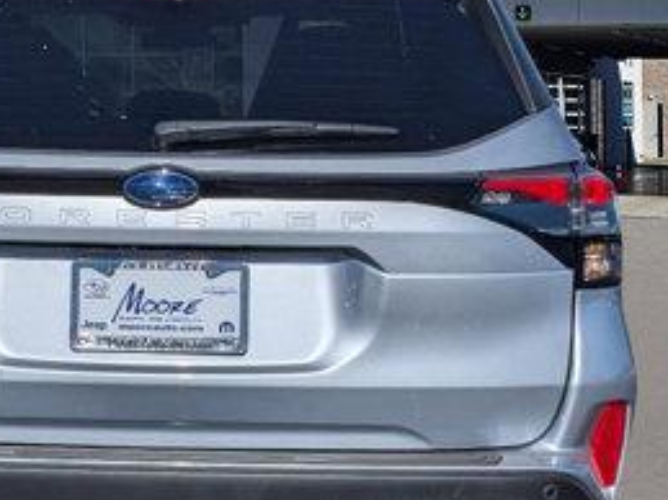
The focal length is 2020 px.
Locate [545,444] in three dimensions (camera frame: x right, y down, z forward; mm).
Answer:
(451, 417, 4370)

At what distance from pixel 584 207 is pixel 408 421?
2.04 feet

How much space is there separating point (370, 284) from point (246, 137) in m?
0.40

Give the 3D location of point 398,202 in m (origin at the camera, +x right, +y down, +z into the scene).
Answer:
(0.13, -0.10, 4.27)

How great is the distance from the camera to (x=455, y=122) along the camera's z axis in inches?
174

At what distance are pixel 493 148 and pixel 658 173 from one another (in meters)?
43.4

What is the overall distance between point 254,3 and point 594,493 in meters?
1.31

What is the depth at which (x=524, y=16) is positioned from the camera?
39.7m

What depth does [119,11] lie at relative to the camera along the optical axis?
4.47 meters

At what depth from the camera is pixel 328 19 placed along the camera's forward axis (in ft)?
14.8

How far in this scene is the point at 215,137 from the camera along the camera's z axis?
425 centimetres

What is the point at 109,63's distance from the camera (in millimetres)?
4433

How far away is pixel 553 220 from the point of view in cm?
438

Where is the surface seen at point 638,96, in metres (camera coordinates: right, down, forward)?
(9.62, -4.86, 65.24)

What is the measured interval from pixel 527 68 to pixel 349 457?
40.3 inches

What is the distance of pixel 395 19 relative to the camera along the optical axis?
455 centimetres

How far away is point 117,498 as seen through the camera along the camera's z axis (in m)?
4.17

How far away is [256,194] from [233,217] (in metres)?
0.07
